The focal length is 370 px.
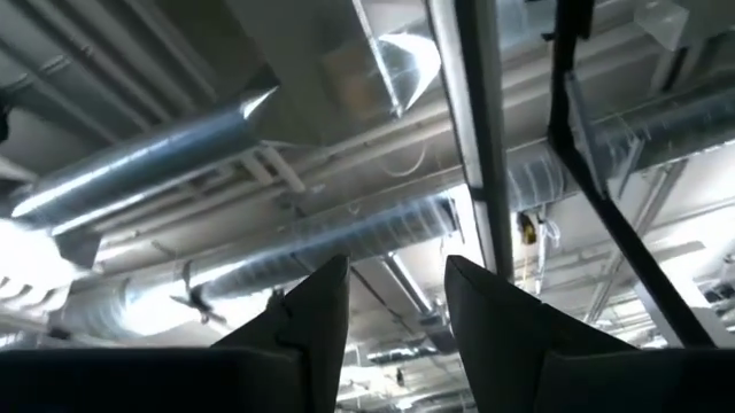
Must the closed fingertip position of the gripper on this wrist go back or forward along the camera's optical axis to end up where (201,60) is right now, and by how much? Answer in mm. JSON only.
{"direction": "forward", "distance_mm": 1163}

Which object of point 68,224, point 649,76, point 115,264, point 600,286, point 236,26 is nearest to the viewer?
point 236,26

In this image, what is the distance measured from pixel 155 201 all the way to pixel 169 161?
1.075 ft

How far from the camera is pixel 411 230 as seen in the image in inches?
71.66

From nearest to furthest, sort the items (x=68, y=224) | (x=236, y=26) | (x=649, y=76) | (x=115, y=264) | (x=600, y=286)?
(x=236, y=26) → (x=649, y=76) → (x=68, y=224) → (x=115, y=264) → (x=600, y=286)

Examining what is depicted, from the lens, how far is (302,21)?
1.17 m

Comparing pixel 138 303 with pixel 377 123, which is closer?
pixel 377 123

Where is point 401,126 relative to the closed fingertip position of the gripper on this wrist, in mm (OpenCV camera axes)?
(117, -362, 1417)

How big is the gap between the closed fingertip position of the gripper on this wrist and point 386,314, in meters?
2.51

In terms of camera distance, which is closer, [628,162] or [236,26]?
[236,26]

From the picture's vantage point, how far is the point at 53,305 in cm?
205.1

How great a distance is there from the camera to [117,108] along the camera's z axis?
1.36 m

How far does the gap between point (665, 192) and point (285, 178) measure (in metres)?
1.82

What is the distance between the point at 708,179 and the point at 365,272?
5.797 ft

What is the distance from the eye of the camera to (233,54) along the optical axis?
126.8cm

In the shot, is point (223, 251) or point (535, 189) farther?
point (223, 251)

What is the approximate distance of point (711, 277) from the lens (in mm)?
2287

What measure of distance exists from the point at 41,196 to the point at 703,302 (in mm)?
3644

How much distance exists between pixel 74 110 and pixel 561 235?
244.4cm

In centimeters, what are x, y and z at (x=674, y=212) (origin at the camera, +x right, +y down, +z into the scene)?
(158.6, 1.3, 191.6)

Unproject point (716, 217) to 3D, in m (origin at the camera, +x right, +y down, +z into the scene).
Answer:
(1.829, 0.038, 1.946)

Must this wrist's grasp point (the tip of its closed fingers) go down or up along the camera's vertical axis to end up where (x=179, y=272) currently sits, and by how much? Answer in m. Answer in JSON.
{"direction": "down", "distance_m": 0.321}

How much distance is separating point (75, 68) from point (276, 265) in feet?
3.79

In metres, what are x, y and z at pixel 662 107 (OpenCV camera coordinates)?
(1.140, -0.403, 1.437)

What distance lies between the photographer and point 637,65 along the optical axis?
4.503 feet

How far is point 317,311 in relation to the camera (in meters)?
0.07

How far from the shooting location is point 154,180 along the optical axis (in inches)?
62.56
